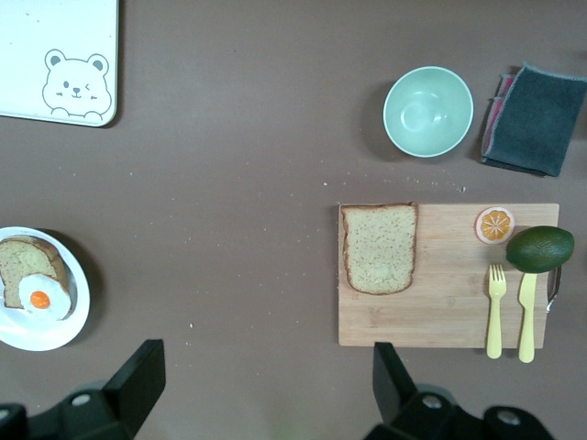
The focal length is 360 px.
camera-nearest of the surface at x=368, y=56 and the surface at x=15, y=219 - the surface at x=368, y=56
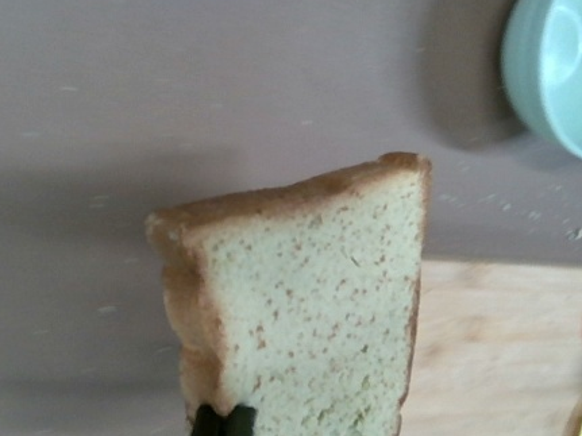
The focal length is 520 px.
camera-nearest of the surface at x=197, y=404 and the surface at x=205, y=107 - the surface at x=197, y=404
